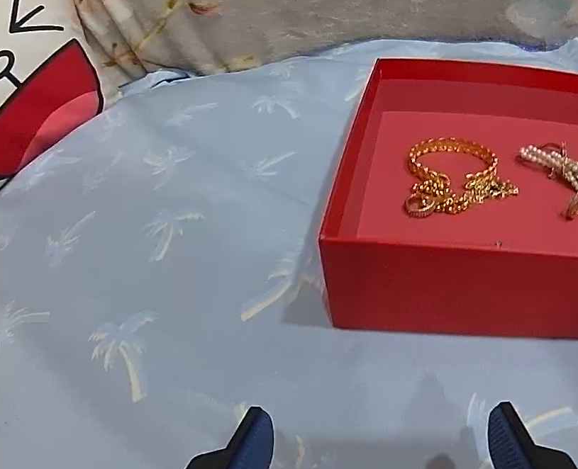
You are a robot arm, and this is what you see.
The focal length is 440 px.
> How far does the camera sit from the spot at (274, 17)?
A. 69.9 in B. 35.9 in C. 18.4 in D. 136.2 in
C
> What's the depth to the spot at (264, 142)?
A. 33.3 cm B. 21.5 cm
A
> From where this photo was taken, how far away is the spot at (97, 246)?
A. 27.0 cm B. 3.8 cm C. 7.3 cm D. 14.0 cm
A
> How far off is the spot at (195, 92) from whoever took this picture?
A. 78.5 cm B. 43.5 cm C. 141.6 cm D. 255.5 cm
B
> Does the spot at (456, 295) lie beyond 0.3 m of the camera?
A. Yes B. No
B
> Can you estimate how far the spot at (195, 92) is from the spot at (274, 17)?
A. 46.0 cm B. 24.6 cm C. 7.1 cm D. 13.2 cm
D
